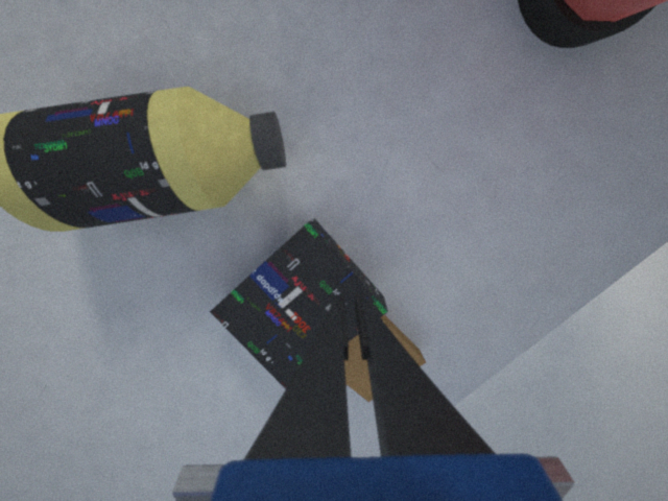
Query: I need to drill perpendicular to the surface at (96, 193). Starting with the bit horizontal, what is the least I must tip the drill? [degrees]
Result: 68°
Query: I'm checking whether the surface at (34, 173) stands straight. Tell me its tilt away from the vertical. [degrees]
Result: 89°
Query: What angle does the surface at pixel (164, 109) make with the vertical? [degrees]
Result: 51°
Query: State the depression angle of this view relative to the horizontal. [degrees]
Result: 68°
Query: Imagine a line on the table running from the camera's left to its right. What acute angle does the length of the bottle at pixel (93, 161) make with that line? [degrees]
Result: 8°
